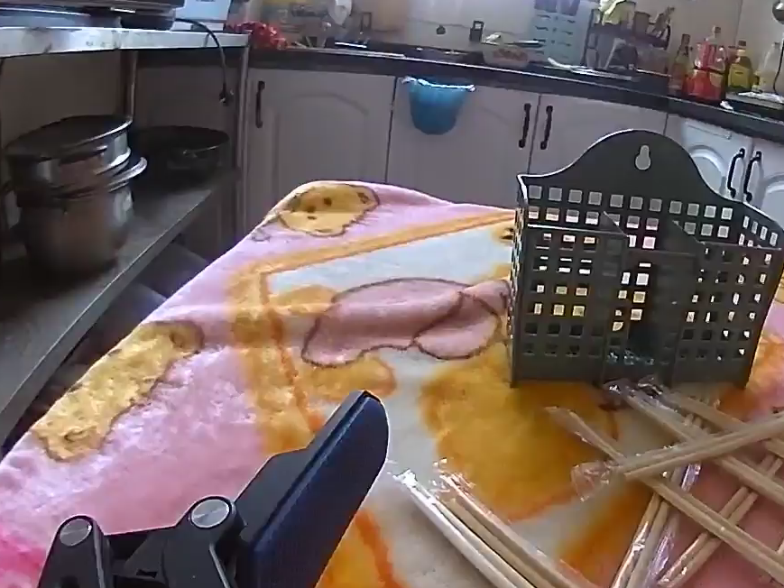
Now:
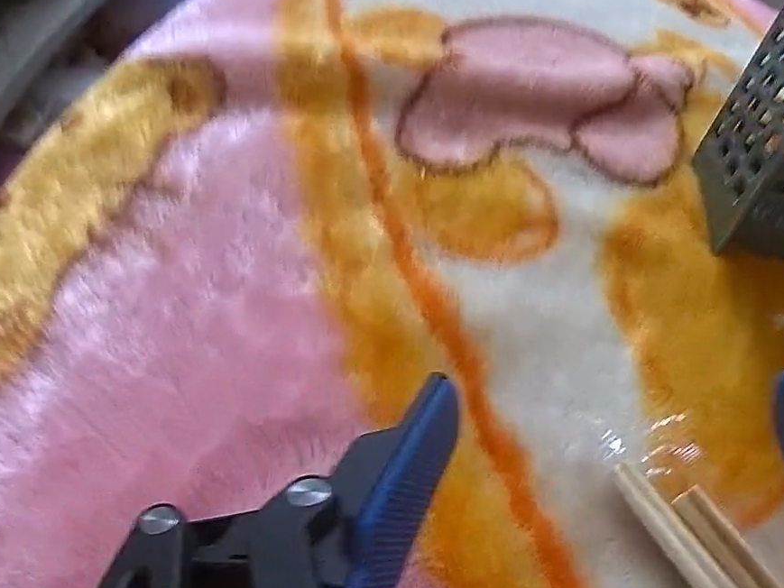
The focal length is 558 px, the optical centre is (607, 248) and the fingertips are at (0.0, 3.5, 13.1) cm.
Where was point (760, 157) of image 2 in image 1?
[515, 317]
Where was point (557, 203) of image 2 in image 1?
[395, 374]
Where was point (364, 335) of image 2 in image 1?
[277, 436]
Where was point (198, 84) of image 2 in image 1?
[187, 335]
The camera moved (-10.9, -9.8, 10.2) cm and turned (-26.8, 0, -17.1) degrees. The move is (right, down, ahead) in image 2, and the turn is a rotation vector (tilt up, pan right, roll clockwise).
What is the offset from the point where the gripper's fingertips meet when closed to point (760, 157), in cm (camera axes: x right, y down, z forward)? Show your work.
Same point in image 1: (515, 317)
Lens distortion: small
Corrected for the turn = (515, 317) rotated by (26.8, 0, 17.1) degrees = (533, 18)
Parallax in x = 533 - 760 = -227 px
Pixels from centre = 533 - 607 = -74 px
Depth = (focal length * move right - pixels from centre * move ahead) / parallax = (558 * (-10.9) - (-74) * 10.2) / (-227) = (-6082.2 - (-754.8)) / (-227) = -5327.4 / (-227) = 23.5 cm
Right of the camera ~ 6.6 cm
Down from the camera ~ -4.0 cm
From the fingertips = (right, down, depth) - fingertips = (6.6, -4.0, 23.5) - (0.0, 3.5, 13.1) = (6.6, -7.5, 10.4) cm
Is that point where the fingertips would close? no
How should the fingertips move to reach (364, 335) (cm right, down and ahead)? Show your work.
Same point in image 1: (277, 436)
Lens distortion: too large to triangulate
Depth by eye ~ 14.9 cm
Right of the camera ~ -7.0 cm
Down from the camera ~ 2.5 cm
From the fingertips = (right, down, depth) - fingertips = (-7.0, 2.5, 14.9) - (0.0, 3.5, 13.1) = (-7.0, -1.0, 1.8) cm
Is that point where the fingertips would close? no
